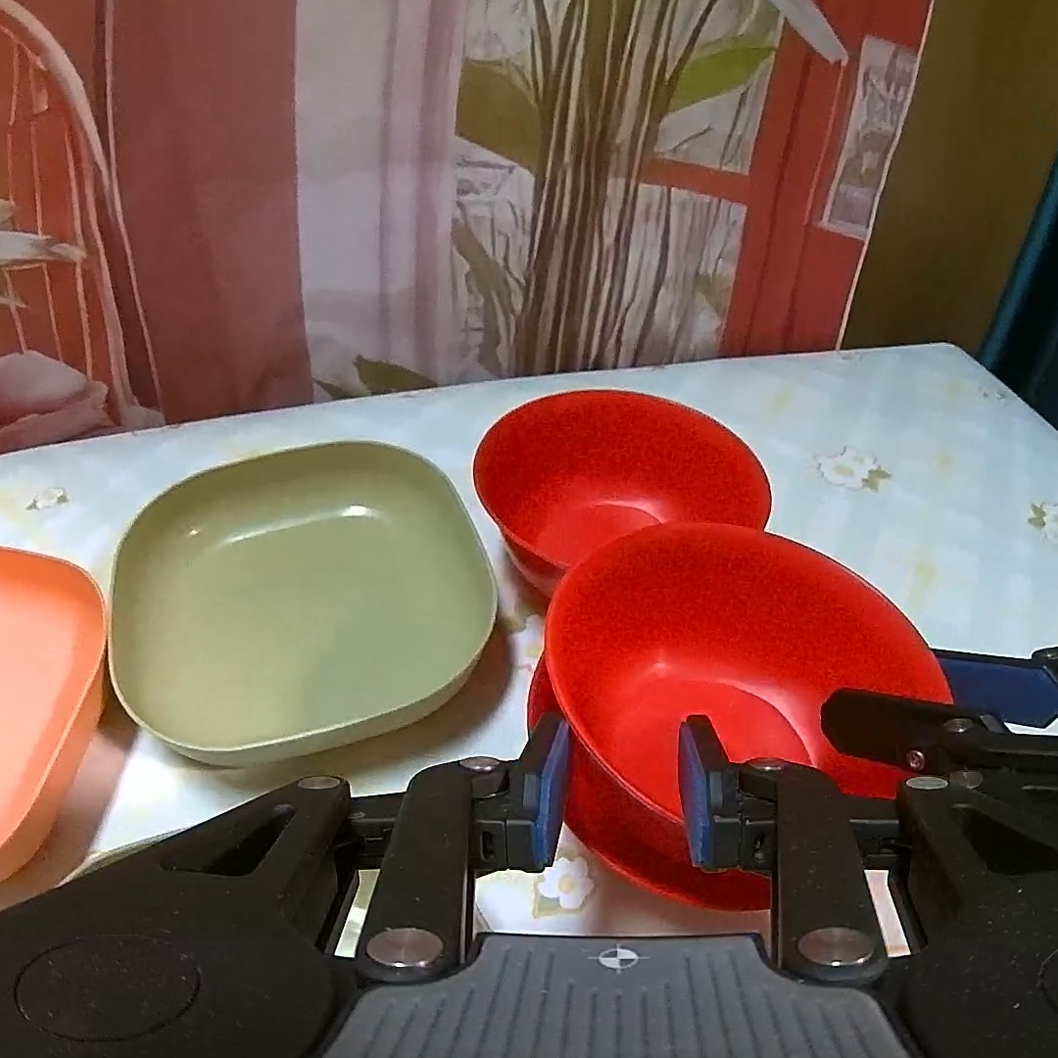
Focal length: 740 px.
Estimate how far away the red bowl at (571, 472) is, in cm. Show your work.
Actual size ≈ 11.1 cm
Edges: (488, 513), (736, 436)
Size in pixels = sqrt((736 - 488)^2 + (513 - 436)^2) = 260 px
Distance from the camera = focal length * actual size / size in pixels = 740 * 11.1 / 260 = 31.6 cm
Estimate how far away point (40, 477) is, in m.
0.312
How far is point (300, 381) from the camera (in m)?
0.450
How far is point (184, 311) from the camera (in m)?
0.386
